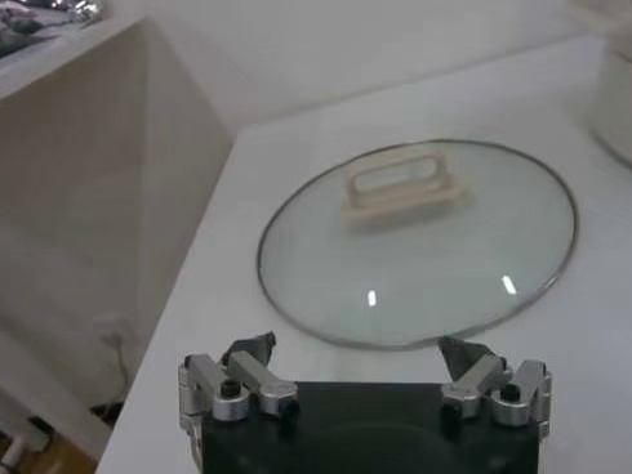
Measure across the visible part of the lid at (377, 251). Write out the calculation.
Physical span ≈ 27.2 cm
Endpoints: (259, 280), (572, 204)
Apparent span = √((572 - 259)² + (280 - 204)²) = 322 px
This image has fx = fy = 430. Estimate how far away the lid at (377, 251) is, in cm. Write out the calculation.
Depth = focal length · physical span / apparent span = 430 · 27.2 / 322 = 36.3 cm
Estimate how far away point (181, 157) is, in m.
0.74
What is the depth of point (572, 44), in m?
0.59
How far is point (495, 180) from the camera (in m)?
0.40
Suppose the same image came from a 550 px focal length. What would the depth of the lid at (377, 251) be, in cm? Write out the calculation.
Depth = focal length · physical span / apparent span = 550 · 27.2 / 322 = 46.5 cm
